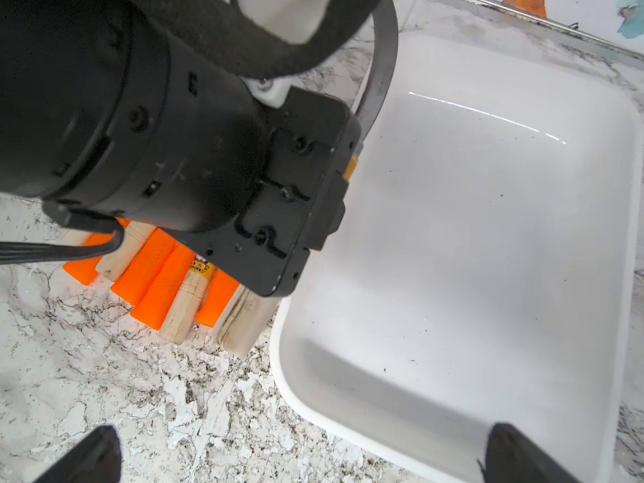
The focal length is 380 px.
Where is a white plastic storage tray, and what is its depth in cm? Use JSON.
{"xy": [453, 316], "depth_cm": 35.3}
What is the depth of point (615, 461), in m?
0.315
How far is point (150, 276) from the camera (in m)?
0.365
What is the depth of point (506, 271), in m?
0.363
